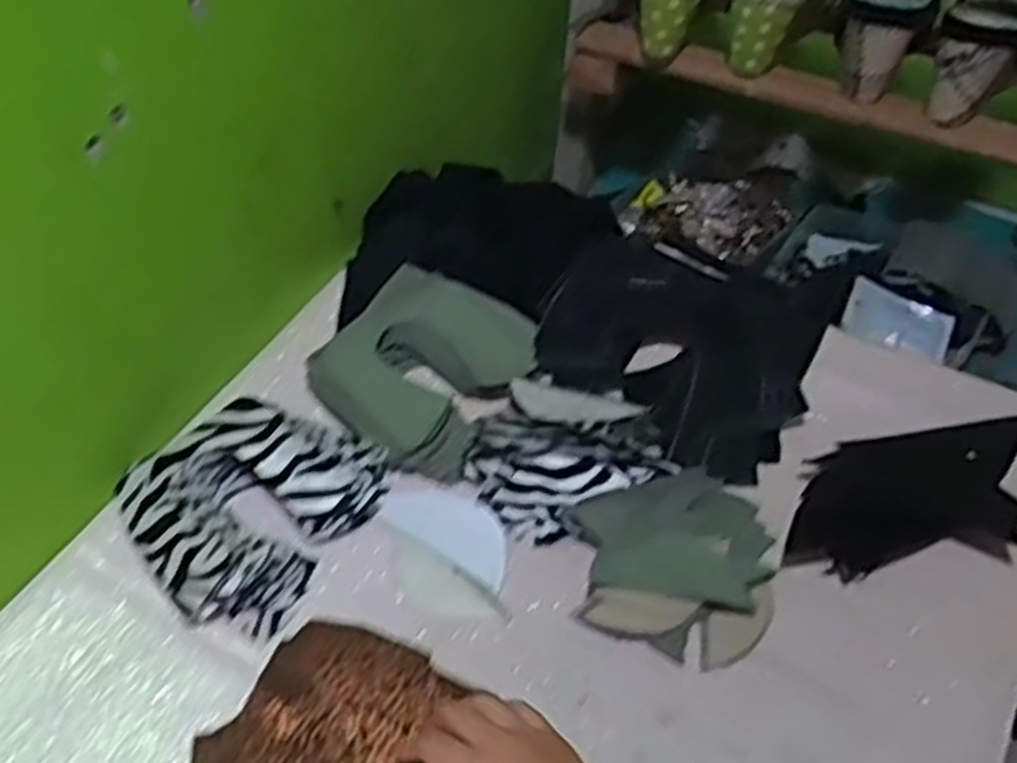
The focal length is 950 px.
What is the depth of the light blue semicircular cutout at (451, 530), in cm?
70.3
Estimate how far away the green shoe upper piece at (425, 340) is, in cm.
77.4
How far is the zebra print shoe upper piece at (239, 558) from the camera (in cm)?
69.7
